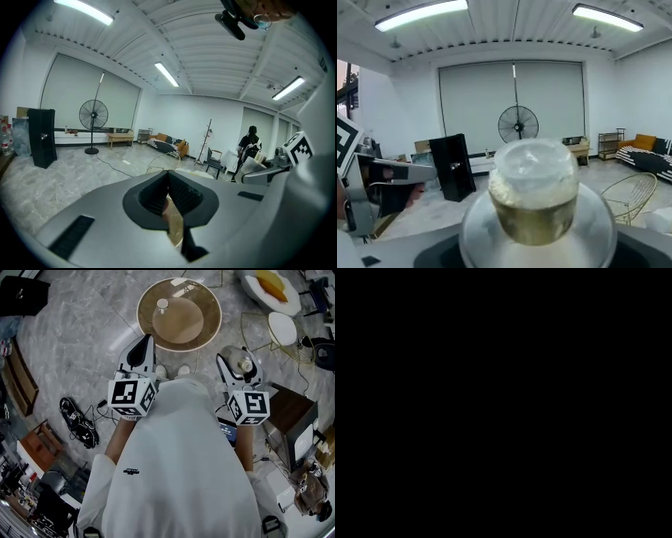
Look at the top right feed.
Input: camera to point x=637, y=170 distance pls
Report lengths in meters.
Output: 2.010 meters.
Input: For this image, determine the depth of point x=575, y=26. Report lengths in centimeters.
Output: 219.8 centimeters.
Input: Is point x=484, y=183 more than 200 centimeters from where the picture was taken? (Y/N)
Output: Y.
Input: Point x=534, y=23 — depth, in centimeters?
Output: 222.9 centimeters.
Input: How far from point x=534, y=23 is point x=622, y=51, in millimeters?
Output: 2416 millimeters.
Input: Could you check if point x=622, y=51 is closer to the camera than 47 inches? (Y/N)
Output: N.
